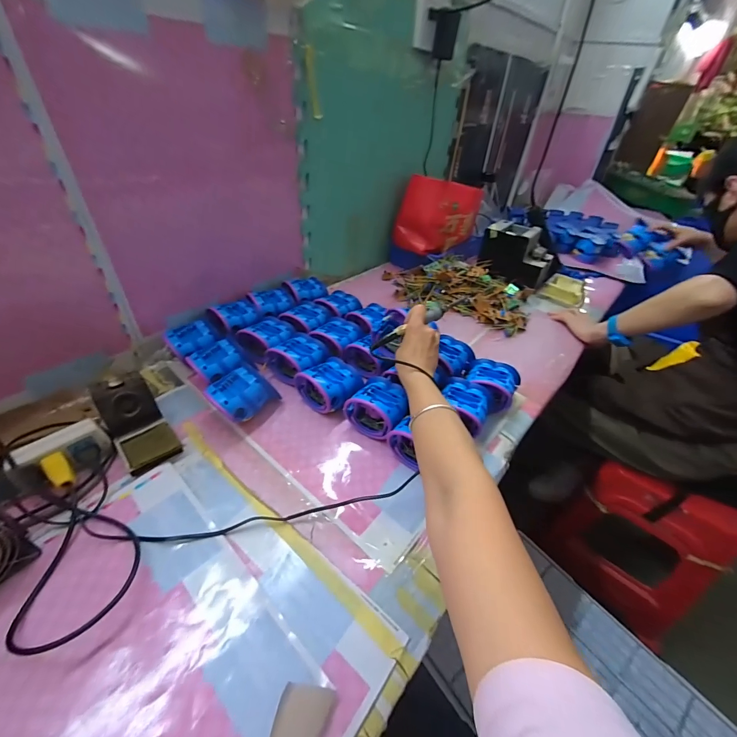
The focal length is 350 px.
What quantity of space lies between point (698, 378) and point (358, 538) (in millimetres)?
815

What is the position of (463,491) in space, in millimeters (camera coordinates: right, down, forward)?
(80, 104, 295)

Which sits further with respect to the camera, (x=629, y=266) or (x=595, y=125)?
(x=595, y=125)

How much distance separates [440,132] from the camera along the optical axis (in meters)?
0.992

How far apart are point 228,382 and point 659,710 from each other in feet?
3.340

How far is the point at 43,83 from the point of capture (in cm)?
41.3

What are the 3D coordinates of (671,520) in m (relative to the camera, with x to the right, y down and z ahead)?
(0.696, 0.348, 0.804)

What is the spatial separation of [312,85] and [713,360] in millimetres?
972

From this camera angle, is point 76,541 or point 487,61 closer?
point 76,541

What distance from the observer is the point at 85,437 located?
1.573 ft

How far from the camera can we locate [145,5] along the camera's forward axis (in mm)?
453

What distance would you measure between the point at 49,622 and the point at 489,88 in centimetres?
155.6

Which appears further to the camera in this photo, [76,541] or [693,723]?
[693,723]

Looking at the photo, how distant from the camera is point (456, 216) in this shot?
0.972 metres

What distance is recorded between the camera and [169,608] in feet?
1.211

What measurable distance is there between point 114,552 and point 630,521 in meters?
1.072

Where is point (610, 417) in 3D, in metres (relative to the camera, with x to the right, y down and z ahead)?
(0.557, 0.112, 0.807)

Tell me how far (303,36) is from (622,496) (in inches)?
47.00

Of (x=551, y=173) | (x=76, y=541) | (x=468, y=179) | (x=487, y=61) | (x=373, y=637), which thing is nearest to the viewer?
(x=373, y=637)

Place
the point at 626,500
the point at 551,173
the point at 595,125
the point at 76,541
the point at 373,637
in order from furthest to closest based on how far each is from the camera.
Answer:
the point at 551,173 > the point at 595,125 > the point at 626,500 > the point at 76,541 > the point at 373,637

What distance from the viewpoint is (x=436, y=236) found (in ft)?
3.168

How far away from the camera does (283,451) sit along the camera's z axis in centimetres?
53.3

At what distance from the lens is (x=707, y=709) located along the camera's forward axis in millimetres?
674
